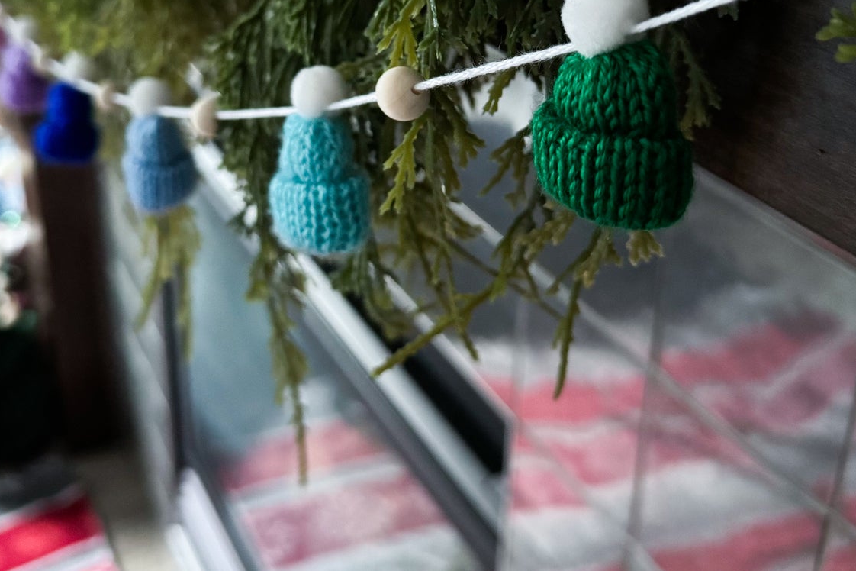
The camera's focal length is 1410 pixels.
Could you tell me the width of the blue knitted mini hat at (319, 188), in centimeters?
I'd put it at 4.1cm.
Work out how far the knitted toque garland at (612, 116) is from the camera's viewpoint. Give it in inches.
I'd estimate 13.0in.
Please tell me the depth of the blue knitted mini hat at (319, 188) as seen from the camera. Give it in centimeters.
Looks like 42.2cm.
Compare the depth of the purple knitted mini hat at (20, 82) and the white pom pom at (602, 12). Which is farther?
The farther one is the purple knitted mini hat.
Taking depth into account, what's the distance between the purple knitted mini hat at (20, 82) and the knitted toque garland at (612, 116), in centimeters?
Somewhere around 55.8cm.
